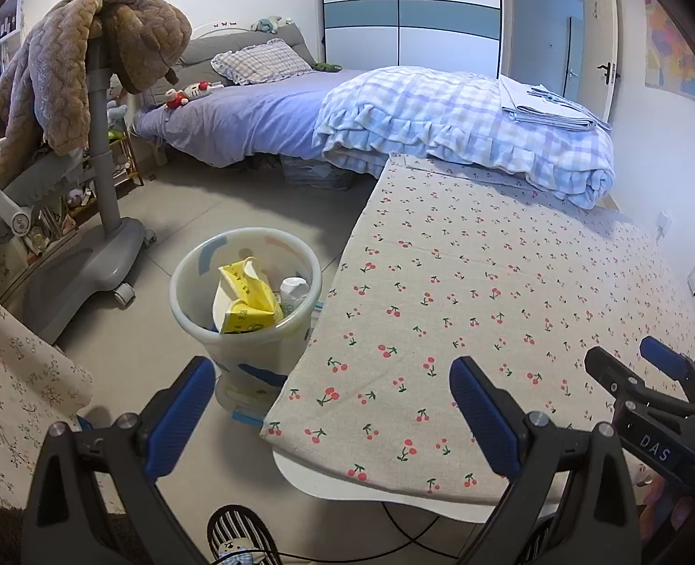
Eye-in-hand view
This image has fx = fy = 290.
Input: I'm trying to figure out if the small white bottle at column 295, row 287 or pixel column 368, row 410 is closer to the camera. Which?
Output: Pixel column 368, row 410
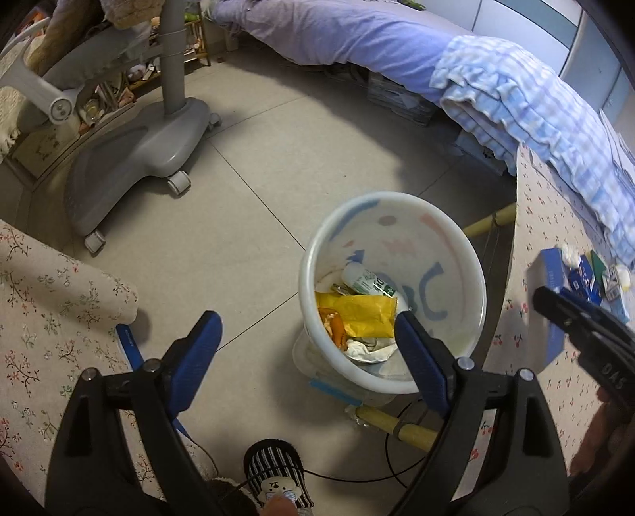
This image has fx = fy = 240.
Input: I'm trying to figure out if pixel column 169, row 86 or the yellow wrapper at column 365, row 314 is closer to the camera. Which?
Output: The yellow wrapper at column 365, row 314
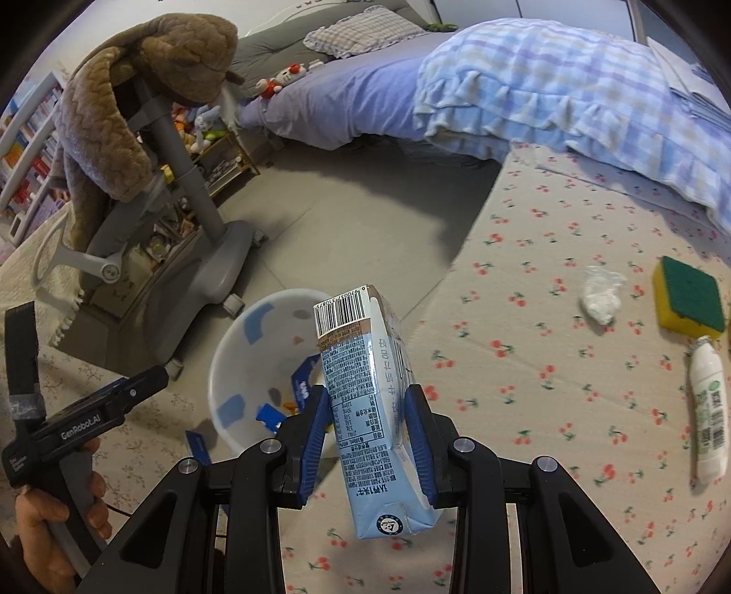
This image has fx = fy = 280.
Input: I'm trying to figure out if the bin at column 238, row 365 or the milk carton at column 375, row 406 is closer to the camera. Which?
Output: The milk carton
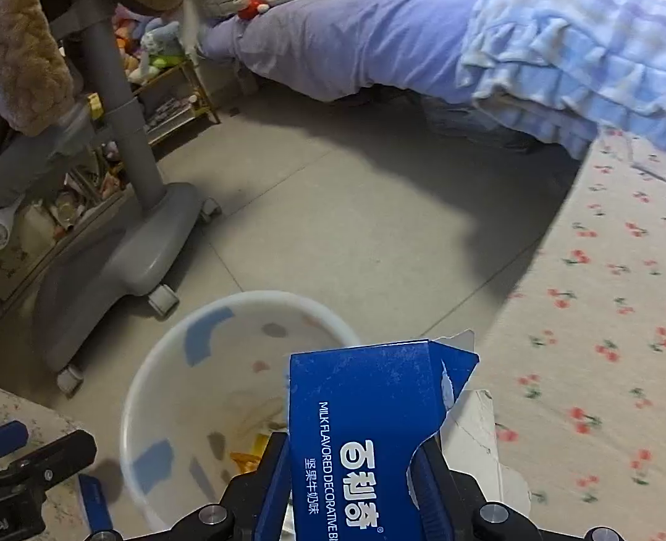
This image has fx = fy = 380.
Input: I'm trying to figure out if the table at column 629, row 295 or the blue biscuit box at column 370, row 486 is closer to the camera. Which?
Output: The blue biscuit box
